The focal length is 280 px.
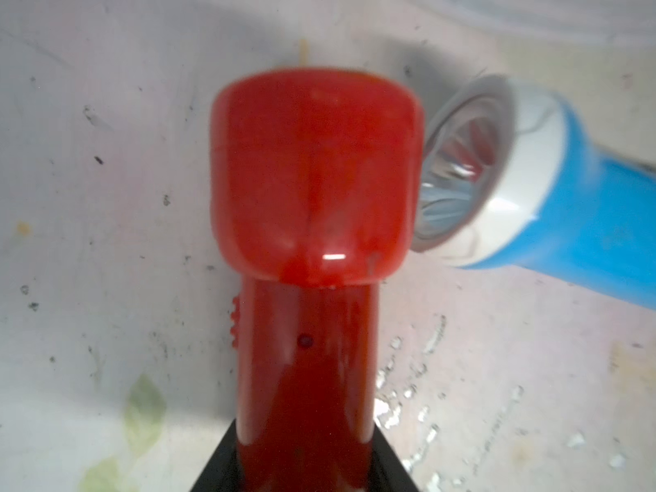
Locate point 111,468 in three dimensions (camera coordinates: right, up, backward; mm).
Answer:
(-87, -84, -98)

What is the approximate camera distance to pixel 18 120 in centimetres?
8.7

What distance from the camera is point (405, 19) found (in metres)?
0.107

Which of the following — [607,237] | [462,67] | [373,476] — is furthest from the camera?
[462,67]

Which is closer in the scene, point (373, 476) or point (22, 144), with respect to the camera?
point (373, 476)

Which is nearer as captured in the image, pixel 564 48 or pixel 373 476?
pixel 373 476

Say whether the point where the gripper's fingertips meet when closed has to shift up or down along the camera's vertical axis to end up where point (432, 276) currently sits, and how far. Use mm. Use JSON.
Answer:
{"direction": "up", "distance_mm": 44}

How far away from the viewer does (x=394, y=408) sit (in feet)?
0.381

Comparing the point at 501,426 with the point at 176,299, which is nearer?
the point at 176,299

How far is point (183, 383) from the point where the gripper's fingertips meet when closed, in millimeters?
49

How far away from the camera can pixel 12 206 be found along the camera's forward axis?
0.088 metres

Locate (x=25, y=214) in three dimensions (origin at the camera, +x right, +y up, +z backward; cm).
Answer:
(-10.8, 1.1, -8.9)

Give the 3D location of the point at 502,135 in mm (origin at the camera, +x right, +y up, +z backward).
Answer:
(41, 24, -72)

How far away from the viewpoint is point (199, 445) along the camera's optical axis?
10.3 cm

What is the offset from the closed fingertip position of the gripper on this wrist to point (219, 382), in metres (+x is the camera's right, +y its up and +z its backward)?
(-0.034, 0.005, -0.012)

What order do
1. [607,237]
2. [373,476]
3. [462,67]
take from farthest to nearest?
[462,67] > [607,237] > [373,476]

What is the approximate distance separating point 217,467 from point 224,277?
59 mm

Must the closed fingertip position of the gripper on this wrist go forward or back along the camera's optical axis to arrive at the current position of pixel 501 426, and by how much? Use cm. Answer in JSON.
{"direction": "forward", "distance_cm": 3.2}

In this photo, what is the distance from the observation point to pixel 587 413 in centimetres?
13.0

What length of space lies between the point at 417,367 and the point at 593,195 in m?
0.077

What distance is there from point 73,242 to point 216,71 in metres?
0.078

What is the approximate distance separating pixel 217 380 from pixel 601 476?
7.03 inches

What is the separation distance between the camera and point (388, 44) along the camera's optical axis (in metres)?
0.107

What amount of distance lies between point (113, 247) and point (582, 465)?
21.9 cm

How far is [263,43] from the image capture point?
0.100 metres

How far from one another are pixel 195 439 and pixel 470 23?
18.3 centimetres

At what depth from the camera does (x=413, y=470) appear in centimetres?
11.9
